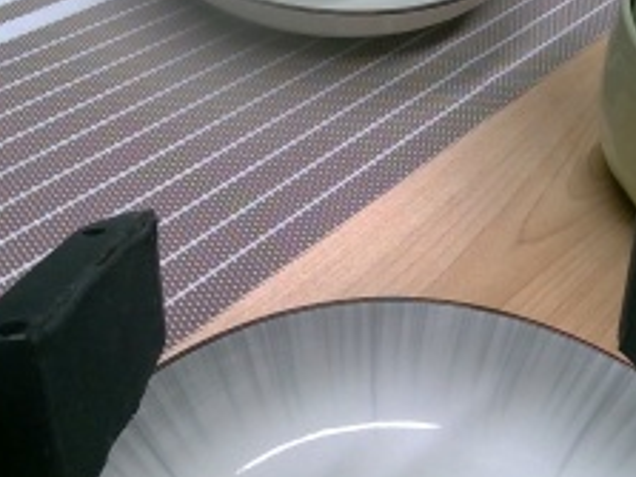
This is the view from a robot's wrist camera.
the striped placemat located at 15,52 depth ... 26 cm
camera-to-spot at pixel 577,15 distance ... 33 cm
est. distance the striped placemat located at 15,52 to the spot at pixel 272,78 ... 12 cm
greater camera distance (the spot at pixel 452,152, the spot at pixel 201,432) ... The spot at pixel 452,152
